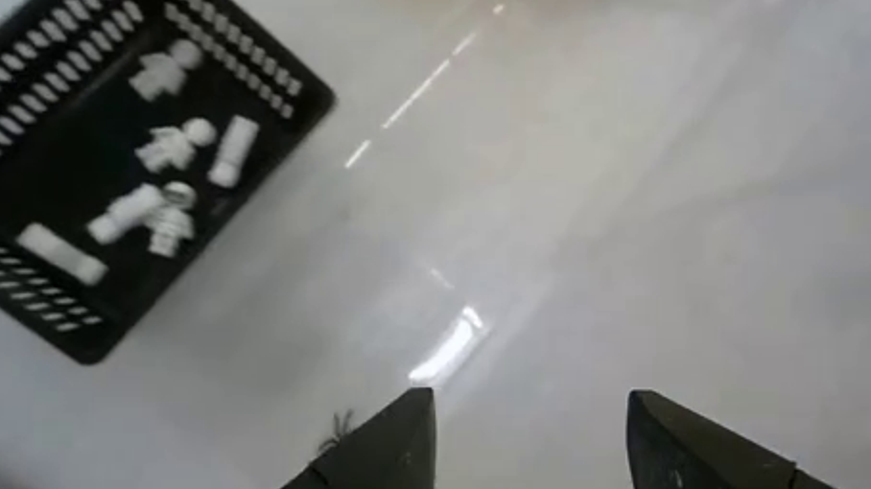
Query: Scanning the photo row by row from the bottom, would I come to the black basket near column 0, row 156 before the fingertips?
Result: no
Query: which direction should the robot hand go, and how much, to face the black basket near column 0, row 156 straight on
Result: 0.22 metres left / 0.03 metres up
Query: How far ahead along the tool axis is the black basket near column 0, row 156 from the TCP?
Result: 0.18 metres
